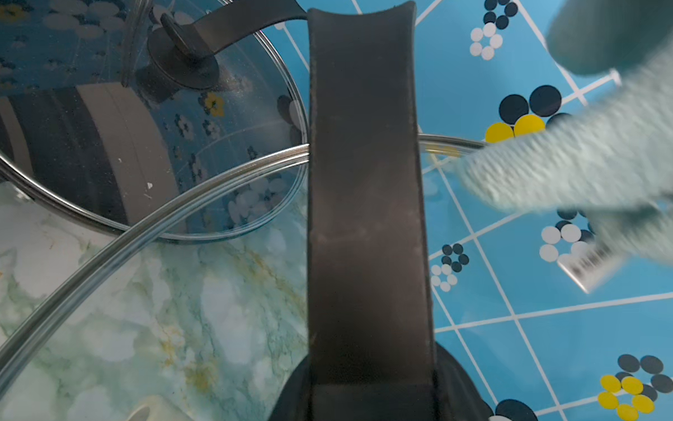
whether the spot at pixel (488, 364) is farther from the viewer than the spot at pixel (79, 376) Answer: yep
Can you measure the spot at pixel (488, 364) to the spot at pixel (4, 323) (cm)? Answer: around 51.8 centimetres
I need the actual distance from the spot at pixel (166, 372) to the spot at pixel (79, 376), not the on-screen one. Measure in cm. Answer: around 6.3 centimetres
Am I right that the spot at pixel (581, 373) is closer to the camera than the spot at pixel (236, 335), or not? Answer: nope
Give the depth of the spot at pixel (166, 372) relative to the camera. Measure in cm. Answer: around 34.1 centimetres
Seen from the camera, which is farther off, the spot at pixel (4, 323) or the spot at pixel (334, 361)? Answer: the spot at pixel (4, 323)
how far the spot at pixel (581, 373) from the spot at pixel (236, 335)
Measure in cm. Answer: around 41.1 centimetres
